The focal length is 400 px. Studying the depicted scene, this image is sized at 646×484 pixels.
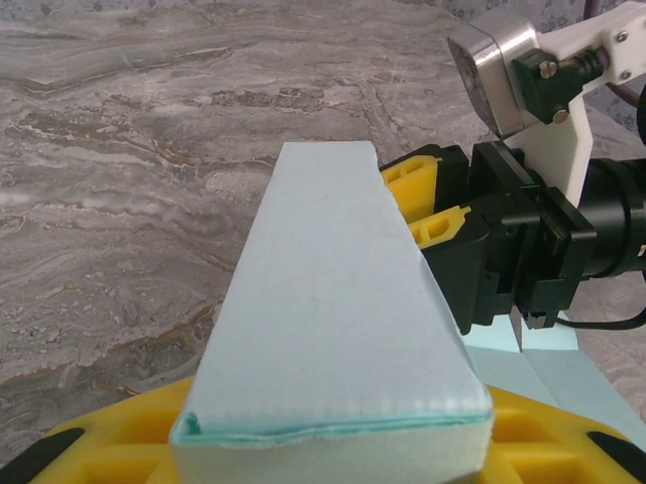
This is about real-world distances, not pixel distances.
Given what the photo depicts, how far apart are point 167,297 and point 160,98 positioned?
217mm

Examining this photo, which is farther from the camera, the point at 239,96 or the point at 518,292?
the point at 239,96

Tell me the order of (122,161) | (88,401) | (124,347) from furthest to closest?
(122,161) > (124,347) > (88,401)

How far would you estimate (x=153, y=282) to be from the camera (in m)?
0.256

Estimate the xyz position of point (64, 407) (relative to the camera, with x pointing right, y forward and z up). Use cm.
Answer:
(-13.7, 20.3, -8.6)

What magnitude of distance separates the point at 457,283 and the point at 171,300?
0.582ft

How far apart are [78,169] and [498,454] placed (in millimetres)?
337

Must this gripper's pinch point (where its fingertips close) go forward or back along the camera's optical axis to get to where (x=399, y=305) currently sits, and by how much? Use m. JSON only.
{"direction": "back", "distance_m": 0.027}

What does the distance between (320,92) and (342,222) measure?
37.5cm

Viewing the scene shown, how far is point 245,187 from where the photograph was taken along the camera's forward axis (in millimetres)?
324

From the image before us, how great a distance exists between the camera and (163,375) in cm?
22.2

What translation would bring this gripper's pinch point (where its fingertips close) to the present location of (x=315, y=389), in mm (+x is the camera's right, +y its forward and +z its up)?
(-3, -43, 16)

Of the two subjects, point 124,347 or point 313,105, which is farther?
point 313,105

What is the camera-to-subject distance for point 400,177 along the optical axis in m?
0.202

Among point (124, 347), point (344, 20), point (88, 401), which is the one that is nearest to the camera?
point (88, 401)

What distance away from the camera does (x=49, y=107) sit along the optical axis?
0.335 metres

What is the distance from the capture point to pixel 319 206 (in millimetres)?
104

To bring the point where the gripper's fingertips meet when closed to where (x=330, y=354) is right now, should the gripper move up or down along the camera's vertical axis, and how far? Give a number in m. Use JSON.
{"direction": "up", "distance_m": 0.019}

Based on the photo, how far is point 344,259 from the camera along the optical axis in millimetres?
79

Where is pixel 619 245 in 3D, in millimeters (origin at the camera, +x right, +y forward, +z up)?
(133, 179, -1)

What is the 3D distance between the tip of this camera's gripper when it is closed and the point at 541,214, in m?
0.122

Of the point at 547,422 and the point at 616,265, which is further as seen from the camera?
the point at 616,265

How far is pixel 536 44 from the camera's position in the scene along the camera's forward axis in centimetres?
13.9

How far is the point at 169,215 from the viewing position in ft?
0.956

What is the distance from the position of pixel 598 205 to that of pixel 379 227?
13.9cm

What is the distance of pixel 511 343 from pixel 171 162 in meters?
0.284

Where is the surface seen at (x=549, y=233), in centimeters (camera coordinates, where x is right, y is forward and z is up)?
(8.9, 15.7, 0.4)
